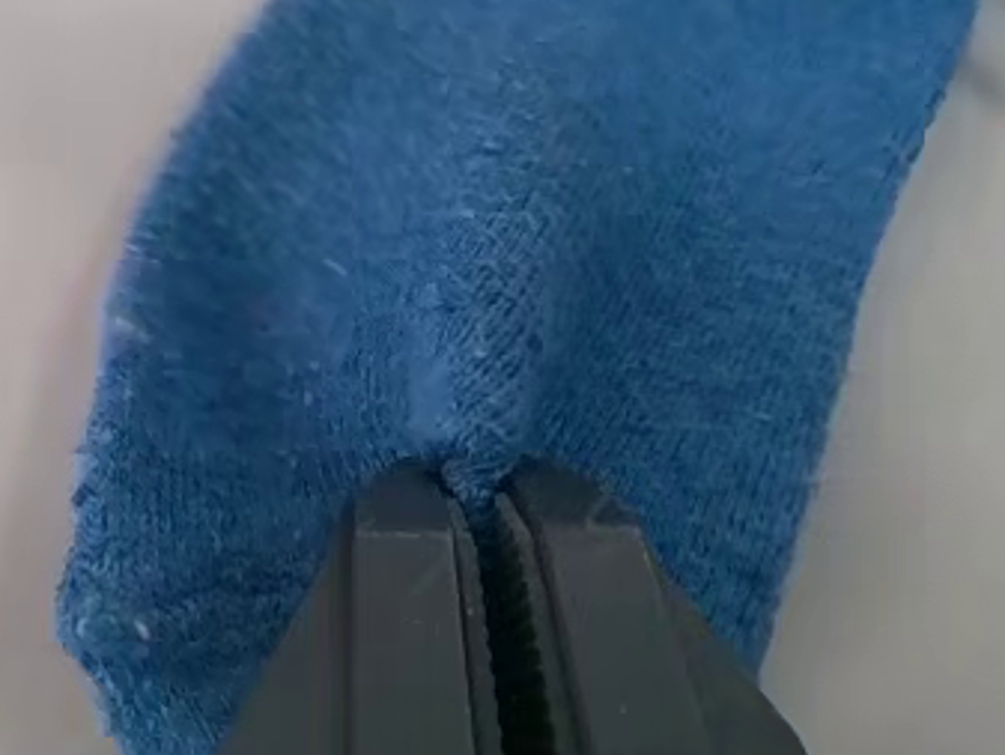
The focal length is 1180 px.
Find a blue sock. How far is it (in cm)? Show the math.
Position in the image: (535, 180)
Opposite edges: (153, 194), (827, 415)
Size in pixels = √((827 − 153)² + (415 − 194)²) = 709 px
True size ≈ 7.4 cm
Distance from the camera = focal length × true size ÷ size in pixels = 1180 × 7.4 ÷ 709 = 12.3 cm
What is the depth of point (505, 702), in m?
0.076
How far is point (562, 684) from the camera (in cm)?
6.8
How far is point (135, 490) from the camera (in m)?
0.103
